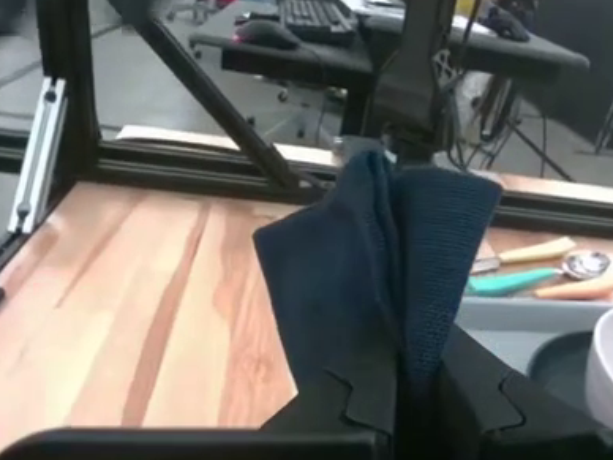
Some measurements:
Next, the distance between the dark blue napkin at 381,290 and the spot at pixel 458,399.
a: 3.3 cm
b: 6.2 cm
c: 1.7 cm
a
distance the spot at pixel 98,182 and the spot at pixel 30,365
a: 26.5 cm
b: 13.7 cm
c: 7.1 cm
d: 3.6 cm
a
depth check: the dark blue napkin at 381,290 vs the spot at pixel 586,95, which is farther
a: the dark blue napkin at 381,290
b: the spot at pixel 586,95
b
How far away from the viewer does the spot at pixel 395,136 sit?
a: 87.5 cm
b: 56.7 cm
b
How far is the spot at pixel 245,267 from where the picture was taken?
a: 46.3 cm
b: 67.1 cm
a
What's the distance from my viewpoint to the spot at pixel 458,399?
a: 3.3 cm
b: 13.0 cm
c: 6.6 cm
d: 1.7 cm
c
i need the depth for the spot at pixel 479,199
a: 9.1 cm
b: 19.5 cm
a
